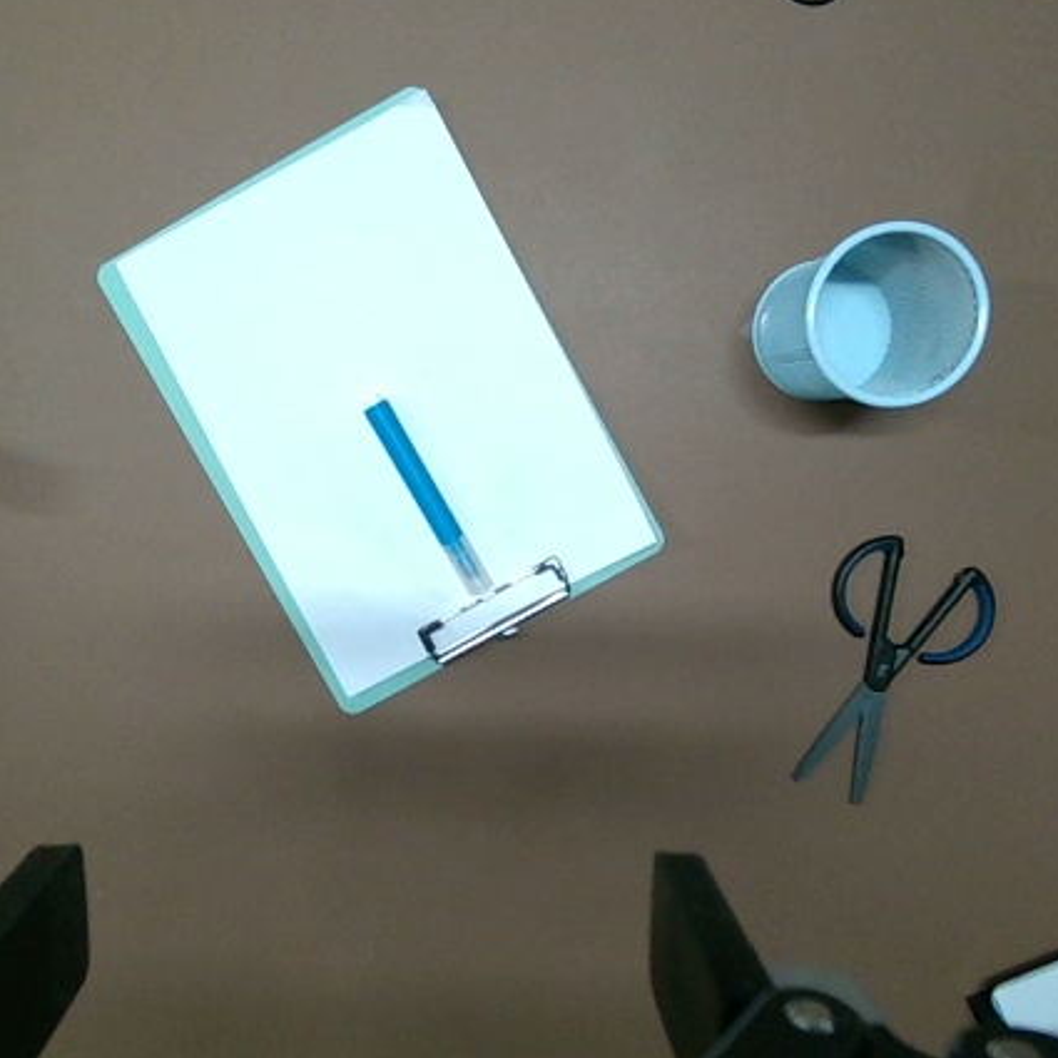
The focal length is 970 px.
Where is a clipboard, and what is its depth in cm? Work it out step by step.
Pixel: (349, 280)
Edges: (256, 176), (513, 631)
Span in pixels = √((513 − 256)² + (631 − 176)²) = 523 px
Actual span ≈ 31.0 cm
Distance from the camera = focal length × actual span / span in pixels = 970 × 31.0 / 523 = 57.5 cm
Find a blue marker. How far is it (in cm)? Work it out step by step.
Pixel: (382, 416)
Edges: (374, 403), (482, 591)
Span in pixels = √((482 − 374)² + (591 − 403)²) = 217 px
Actual span ≈ 12.9 cm
Distance from the camera = focal length × actual span / span in pixels = 970 × 12.9 / 217 = 57.7 cm
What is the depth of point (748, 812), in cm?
59.1
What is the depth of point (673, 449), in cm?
57.5
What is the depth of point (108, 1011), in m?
0.61
